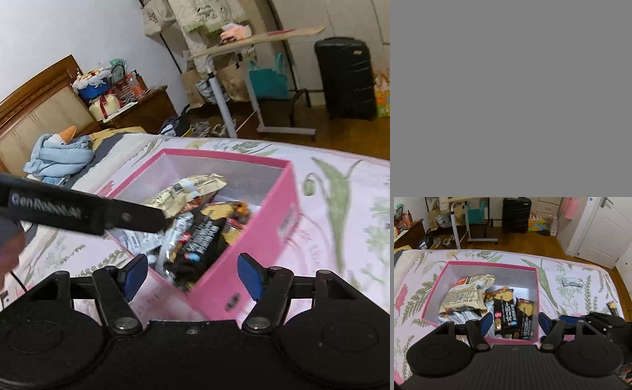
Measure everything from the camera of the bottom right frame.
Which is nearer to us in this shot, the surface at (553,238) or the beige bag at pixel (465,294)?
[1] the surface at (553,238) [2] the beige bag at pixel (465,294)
[2]
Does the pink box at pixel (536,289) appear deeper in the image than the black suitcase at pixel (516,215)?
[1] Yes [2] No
[2]
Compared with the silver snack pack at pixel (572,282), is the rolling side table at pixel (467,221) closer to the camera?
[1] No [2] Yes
[1]
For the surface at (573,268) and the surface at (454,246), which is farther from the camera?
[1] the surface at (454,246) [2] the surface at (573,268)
[1]
